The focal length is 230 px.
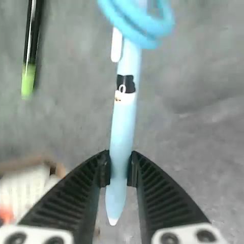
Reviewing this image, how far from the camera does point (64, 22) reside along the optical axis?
19.2 centimetres

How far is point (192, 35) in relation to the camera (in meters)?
0.192

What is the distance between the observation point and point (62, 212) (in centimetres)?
8.7

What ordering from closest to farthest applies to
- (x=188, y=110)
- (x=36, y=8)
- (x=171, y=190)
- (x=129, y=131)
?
(x=171, y=190), (x=129, y=131), (x=36, y=8), (x=188, y=110)

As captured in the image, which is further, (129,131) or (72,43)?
(72,43)

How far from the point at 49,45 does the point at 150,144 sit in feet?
0.423

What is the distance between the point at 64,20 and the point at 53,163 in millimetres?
139

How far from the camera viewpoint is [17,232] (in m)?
0.074

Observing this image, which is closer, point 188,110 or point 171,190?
point 171,190

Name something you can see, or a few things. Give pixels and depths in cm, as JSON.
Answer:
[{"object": "blue pen", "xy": [125, 102], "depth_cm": 11.7}, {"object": "green pen", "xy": [30, 51], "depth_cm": 19.2}]

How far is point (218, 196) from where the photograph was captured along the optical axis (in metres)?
0.254

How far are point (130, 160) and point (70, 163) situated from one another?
0.128 meters

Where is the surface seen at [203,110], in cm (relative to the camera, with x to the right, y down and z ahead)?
(7.8, -1.1, 21.4)

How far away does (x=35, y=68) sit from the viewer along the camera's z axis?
0.206 meters

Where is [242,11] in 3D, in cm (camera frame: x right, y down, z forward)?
(10.0, -9.2, 18.5)

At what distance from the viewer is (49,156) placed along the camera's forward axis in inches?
9.50

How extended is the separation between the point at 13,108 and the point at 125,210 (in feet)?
0.533

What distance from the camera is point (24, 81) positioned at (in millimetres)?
202
